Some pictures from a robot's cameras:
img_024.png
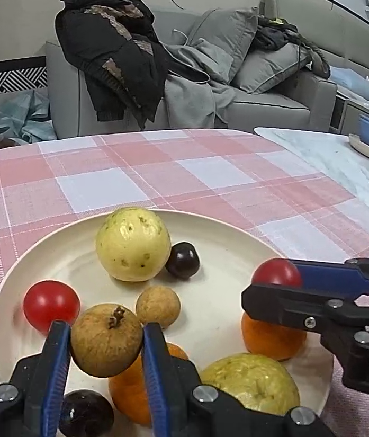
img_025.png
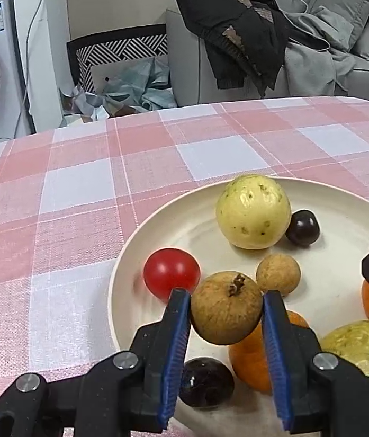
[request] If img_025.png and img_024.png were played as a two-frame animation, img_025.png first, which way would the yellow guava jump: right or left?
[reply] Left
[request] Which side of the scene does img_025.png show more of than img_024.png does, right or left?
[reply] Left
